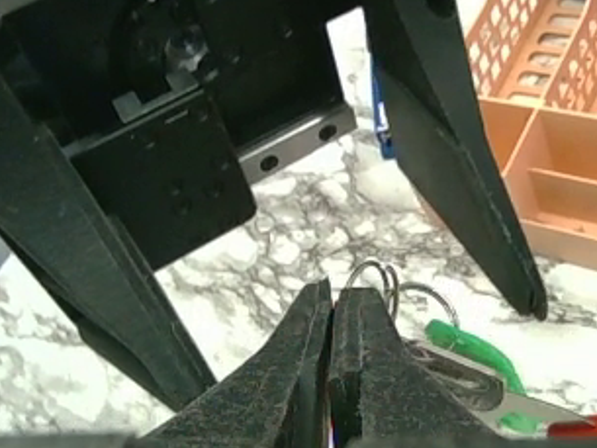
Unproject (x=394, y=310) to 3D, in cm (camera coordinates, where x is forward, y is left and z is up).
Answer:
(56.3, -7.1, -6.3)

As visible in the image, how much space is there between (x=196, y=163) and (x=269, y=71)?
0.101 ft

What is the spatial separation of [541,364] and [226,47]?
37.8cm

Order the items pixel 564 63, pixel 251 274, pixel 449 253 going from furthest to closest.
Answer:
pixel 251 274 → pixel 449 253 → pixel 564 63

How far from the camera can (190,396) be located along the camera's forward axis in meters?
0.165

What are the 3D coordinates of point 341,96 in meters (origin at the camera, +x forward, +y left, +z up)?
(0.227, -0.013, 0.038)

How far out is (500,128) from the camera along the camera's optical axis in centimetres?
54.0

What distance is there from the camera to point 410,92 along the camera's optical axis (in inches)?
7.44

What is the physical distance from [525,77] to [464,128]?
0.495 metres

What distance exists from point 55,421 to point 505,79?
0.463 metres

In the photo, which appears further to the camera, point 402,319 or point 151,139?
point 402,319

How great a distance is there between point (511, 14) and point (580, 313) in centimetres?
26.2

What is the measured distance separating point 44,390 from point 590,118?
0.483m

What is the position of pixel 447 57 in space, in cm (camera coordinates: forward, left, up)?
(17.6, -3.5, 3.9)

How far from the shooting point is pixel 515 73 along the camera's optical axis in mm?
640

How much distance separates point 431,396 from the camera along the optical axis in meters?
0.090

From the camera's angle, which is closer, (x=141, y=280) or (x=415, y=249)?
(x=141, y=280)

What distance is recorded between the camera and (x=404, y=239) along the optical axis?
0.596 m

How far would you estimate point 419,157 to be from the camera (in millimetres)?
204

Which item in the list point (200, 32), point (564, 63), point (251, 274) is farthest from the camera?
point (251, 274)

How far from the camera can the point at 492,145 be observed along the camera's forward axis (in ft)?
1.842

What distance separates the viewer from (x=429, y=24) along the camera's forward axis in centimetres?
17.4

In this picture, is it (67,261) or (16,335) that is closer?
(67,261)
